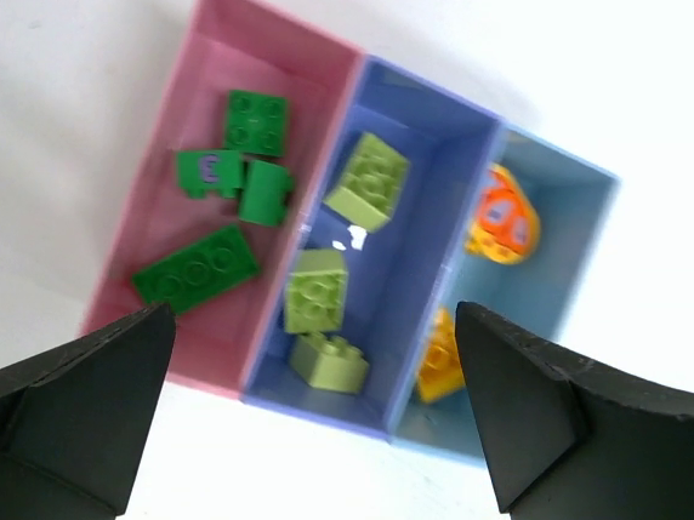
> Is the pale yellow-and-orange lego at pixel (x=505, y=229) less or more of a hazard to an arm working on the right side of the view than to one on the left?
more
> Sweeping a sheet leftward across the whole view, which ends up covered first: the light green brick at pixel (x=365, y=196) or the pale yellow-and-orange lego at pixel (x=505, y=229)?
the pale yellow-and-orange lego
